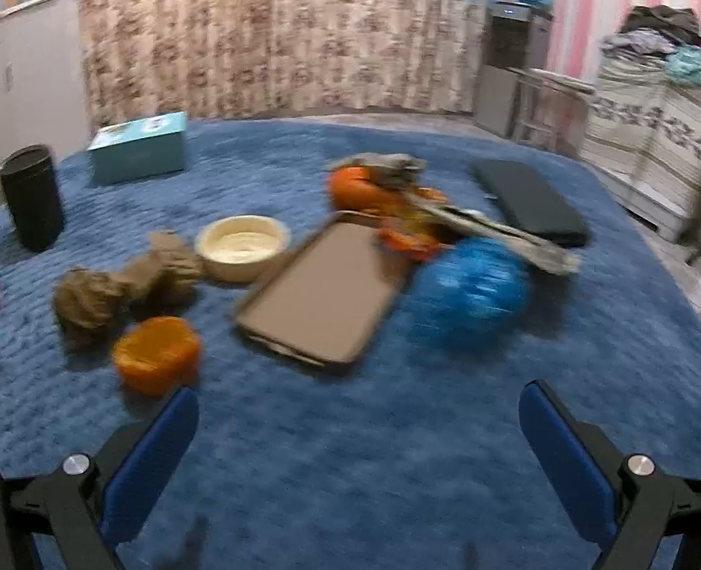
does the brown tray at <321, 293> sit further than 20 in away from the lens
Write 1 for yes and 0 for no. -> 0
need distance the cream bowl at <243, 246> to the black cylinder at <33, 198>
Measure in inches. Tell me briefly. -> Around 7.5 in, point to point.
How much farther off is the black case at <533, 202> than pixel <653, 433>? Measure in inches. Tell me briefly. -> Around 7.2 in deeper.
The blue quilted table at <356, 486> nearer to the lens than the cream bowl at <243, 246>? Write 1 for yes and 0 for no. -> 1
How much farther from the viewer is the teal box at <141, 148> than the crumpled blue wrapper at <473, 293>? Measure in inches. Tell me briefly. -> The teal box at <141, 148> is farther by 6.1 in.
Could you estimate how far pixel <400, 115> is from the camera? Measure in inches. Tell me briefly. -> Roughly 103.7 in from the viewpoint.
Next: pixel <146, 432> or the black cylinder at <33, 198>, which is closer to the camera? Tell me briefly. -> Pixel <146, 432> is closer to the camera.
